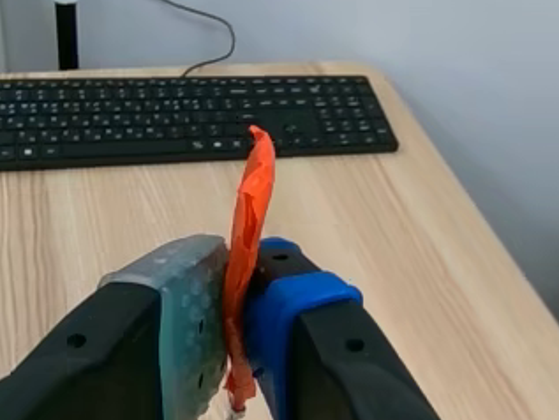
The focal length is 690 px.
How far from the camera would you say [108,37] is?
3.217 feet

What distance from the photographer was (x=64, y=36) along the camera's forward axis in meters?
0.770

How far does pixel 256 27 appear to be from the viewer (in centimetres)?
87.9

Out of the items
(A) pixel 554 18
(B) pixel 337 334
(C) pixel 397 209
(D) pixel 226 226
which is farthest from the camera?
(A) pixel 554 18

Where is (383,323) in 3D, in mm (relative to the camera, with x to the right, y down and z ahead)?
(86, 94, 565)

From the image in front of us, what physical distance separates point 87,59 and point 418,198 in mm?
571

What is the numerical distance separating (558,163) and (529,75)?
11.9 cm

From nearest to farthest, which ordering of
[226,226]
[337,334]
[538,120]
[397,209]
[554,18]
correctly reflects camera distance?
[337,334], [226,226], [397,209], [554,18], [538,120]

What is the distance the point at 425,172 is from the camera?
718 millimetres

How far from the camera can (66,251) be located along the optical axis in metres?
0.564

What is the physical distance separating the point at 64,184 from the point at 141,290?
0.546 m

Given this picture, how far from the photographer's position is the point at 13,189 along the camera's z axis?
604 millimetres

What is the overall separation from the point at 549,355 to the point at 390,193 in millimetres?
216

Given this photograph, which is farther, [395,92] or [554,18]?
[395,92]

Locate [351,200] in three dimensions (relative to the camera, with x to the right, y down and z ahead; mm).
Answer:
(70, -9, 668)

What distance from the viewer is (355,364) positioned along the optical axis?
0.085 metres

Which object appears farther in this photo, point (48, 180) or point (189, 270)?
point (48, 180)

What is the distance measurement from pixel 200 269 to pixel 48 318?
0.437 meters

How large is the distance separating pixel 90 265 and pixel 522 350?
1.193 feet

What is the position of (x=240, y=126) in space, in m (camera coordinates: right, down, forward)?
(-0.038, -0.083, 0.699)

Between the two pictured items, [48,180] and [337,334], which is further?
[48,180]

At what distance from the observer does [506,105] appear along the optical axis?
0.807 m

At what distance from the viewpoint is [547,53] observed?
755 mm
